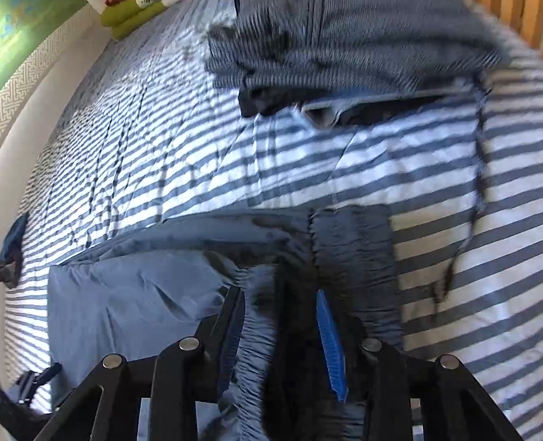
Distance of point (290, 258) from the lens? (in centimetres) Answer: approx. 16.9 centimetres
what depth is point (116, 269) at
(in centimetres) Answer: approx. 22.5 centimetres
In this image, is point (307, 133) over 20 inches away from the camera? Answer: no
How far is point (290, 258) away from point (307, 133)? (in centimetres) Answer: approx. 11.3 centimetres
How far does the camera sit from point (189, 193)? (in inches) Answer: approx. 9.6 inches
